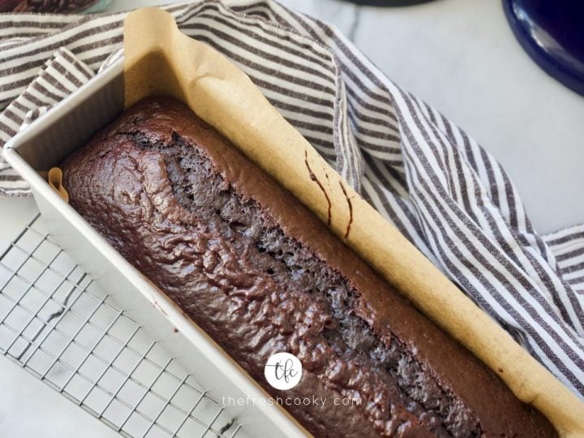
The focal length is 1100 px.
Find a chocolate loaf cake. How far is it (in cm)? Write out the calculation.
Location: (281, 285)
Edge pixels: (91, 143), (553, 435)
Size in the image = √((553 - 91)² + (435 - 143)²) = 547 px
Physical size ≈ 30.0 cm
Distance = focal length × physical size / size in the image = 1100 × 30.0 / 547 = 60.3 cm
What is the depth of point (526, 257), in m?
0.663
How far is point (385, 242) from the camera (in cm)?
61.1
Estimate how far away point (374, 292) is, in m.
0.611
